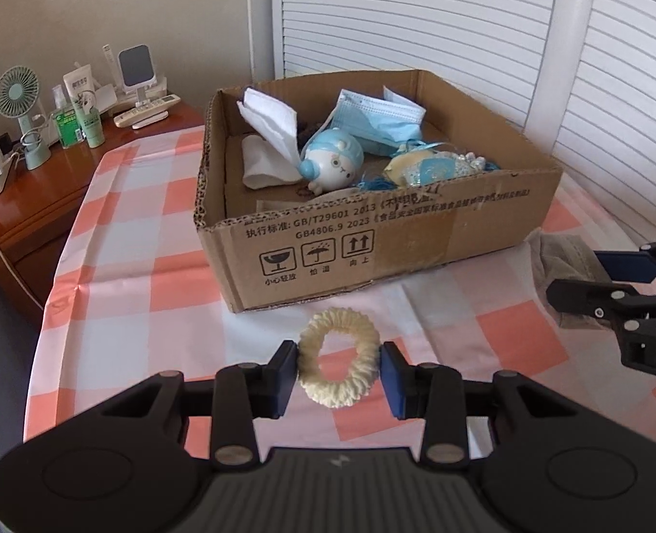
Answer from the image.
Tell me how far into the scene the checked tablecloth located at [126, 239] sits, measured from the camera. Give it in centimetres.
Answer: Roughly 28.8 centimetres from the viewpoint.
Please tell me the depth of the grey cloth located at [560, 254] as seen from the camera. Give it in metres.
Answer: Approximately 0.181 metres.
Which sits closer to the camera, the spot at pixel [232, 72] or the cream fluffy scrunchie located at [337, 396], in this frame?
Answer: The cream fluffy scrunchie located at [337, 396] is the nearer one.
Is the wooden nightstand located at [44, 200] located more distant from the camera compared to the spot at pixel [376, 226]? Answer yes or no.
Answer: Yes.
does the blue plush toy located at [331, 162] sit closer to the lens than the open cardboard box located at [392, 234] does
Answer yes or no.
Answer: No.
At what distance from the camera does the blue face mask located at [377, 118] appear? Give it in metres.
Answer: 0.328 metres.
